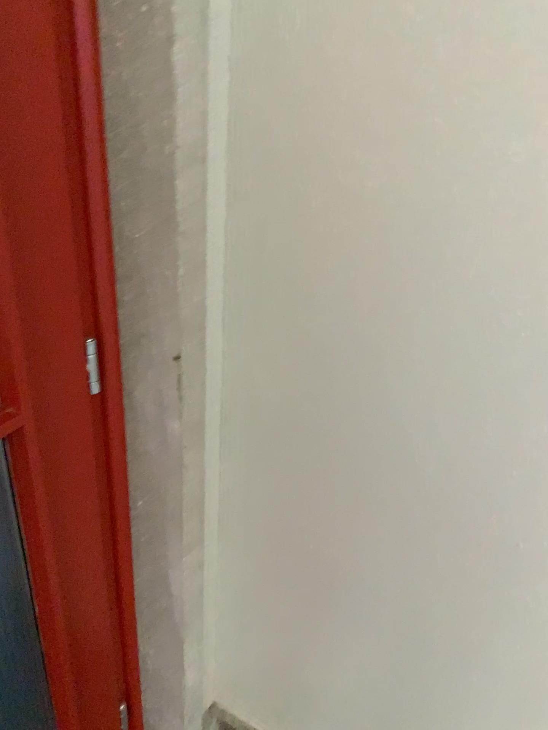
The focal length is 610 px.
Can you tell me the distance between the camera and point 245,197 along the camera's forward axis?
36.5 inches

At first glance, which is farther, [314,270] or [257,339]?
[257,339]

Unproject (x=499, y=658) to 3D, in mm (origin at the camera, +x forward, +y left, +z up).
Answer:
(1014, -377, -502)

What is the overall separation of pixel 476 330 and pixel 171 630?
2.79ft

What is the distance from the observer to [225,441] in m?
1.15

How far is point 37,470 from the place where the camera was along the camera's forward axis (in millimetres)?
830

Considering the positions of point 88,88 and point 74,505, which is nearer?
point 88,88

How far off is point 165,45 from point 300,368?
19.9 inches

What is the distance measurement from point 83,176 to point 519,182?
0.54 meters

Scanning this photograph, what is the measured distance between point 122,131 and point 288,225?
0.27 meters

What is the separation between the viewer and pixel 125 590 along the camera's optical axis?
119cm

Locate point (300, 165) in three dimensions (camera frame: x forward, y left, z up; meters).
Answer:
(0.86, -0.04, 0.27)

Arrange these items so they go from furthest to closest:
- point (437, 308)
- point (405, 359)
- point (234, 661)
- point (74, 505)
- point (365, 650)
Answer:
1. point (234, 661)
2. point (365, 650)
3. point (74, 505)
4. point (405, 359)
5. point (437, 308)

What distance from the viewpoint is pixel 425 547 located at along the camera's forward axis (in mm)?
1006

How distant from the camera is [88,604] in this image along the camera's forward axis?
1072 mm

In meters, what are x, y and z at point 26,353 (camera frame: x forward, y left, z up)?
(0.76, 0.31, 0.00)

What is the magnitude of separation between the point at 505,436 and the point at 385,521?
10.8 inches

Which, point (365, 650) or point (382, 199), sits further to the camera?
point (365, 650)

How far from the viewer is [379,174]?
81cm

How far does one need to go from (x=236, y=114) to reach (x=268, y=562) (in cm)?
84

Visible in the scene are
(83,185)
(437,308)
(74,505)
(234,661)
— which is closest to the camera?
(83,185)

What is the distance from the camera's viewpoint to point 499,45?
2.23 feet

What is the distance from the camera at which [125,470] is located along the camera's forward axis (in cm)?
105
